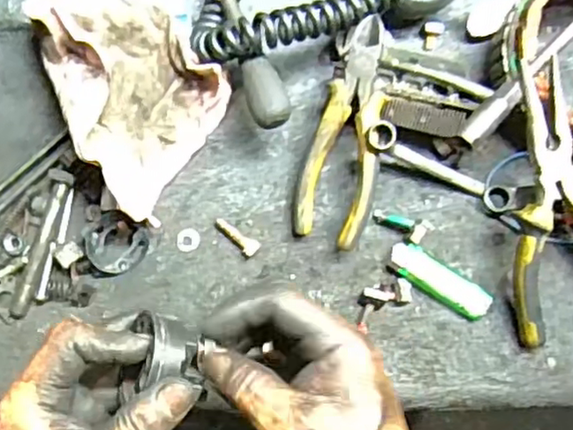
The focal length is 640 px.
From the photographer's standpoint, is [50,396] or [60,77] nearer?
[50,396]

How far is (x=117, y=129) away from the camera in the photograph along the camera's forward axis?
44.6 cm

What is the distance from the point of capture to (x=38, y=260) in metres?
0.452

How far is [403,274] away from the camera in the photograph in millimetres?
487

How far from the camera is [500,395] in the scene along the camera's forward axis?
0.486m

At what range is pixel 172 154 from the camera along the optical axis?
1.555 ft

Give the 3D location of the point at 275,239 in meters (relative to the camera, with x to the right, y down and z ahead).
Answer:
(-0.011, 0.020, 0.486)

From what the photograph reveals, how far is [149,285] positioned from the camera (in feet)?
1.542

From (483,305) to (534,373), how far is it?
0.065m

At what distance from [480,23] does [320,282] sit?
0.225m

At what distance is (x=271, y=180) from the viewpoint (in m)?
0.490

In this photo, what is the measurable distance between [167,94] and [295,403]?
269 millimetres

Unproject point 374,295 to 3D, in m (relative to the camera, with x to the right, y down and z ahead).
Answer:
(0.063, 0.060, 0.475)

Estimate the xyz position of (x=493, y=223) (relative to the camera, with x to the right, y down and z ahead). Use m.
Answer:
(0.152, 0.009, 0.502)

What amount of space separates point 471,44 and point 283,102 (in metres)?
0.168

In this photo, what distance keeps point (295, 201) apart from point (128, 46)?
166 mm

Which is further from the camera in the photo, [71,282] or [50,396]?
[71,282]

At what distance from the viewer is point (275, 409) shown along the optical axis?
0.959 ft

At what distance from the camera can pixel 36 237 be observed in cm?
45.5

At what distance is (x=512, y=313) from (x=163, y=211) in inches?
10.66
